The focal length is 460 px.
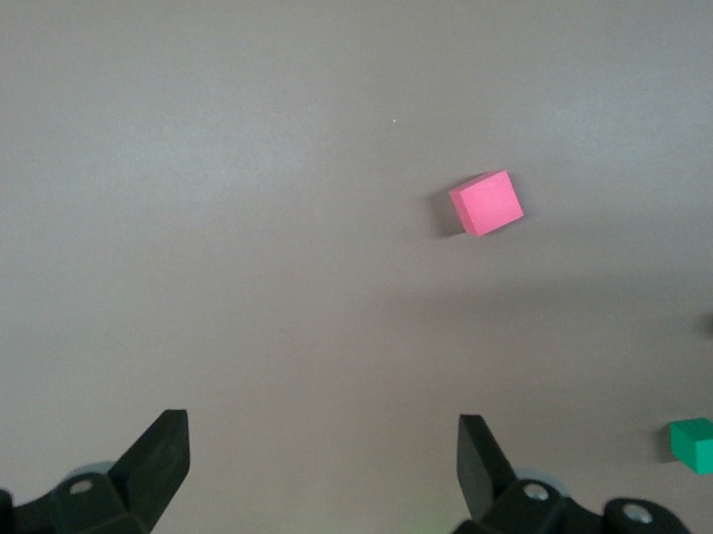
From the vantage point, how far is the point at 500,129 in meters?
0.582

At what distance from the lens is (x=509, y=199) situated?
1.767 feet

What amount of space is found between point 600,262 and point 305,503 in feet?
1.769

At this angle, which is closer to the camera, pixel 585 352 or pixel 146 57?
pixel 146 57

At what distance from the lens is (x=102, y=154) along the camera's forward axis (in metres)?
0.585

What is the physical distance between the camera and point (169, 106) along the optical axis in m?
0.576

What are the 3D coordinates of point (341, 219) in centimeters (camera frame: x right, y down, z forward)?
(-2.0, -6.3, 60.1)

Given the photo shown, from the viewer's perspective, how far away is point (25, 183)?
0.591 m

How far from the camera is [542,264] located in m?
0.612

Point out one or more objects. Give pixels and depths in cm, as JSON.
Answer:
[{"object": "red cube", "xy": [487, 203], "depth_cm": 53.9}, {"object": "green cube", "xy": [697, 444], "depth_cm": 60.4}]

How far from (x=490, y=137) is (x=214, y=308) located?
1.402 feet

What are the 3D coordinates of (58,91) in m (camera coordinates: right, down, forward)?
(-0.377, -0.222, 0.571)

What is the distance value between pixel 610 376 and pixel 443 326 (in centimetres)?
24.7

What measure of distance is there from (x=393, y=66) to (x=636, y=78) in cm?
30.6

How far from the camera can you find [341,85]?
57.2 cm

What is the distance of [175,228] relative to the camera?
1.975ft

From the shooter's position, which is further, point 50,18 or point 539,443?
point 539,443
